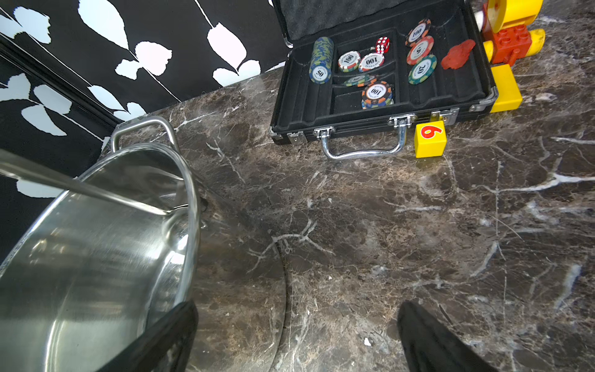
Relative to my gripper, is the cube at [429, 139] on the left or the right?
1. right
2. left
1. right

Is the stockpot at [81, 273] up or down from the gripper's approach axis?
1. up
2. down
2. down

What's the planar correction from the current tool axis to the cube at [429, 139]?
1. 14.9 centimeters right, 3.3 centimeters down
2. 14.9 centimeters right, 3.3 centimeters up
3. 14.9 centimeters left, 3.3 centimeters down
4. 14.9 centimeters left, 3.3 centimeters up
2. 14.9 centimeters right, 3.3 centimeters up

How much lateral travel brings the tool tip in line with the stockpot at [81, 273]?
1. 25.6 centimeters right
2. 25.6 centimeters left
2. 25.6 centimeters left

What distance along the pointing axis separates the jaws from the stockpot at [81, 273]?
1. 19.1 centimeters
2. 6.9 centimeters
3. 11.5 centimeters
3. 11.5 centimeters

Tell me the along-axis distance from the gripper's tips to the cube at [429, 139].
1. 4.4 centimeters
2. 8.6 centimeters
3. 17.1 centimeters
3. 17.1 centimeters

